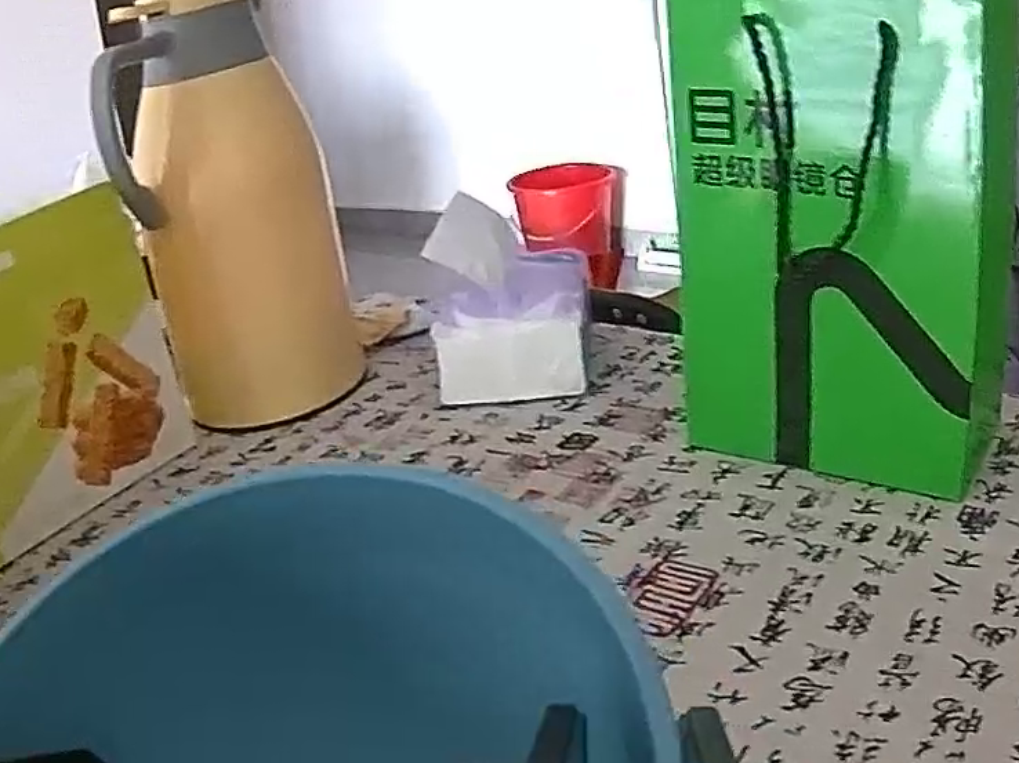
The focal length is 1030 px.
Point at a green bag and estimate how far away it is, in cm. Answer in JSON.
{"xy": [842, 117], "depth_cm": 49.3}
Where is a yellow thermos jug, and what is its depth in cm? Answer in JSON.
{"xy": [228, 192], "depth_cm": 63.6}
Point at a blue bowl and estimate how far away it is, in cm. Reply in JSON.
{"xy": [321, 635], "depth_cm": 19.5}
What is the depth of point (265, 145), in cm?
64.2
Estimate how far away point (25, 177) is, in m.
2.428
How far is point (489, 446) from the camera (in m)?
0.665
